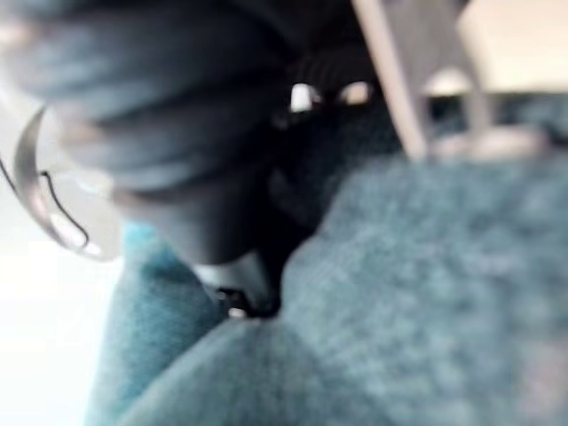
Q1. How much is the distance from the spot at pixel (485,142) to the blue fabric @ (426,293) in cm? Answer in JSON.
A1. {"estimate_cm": 2.9}

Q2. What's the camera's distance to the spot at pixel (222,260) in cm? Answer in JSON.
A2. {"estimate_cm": 6.8}

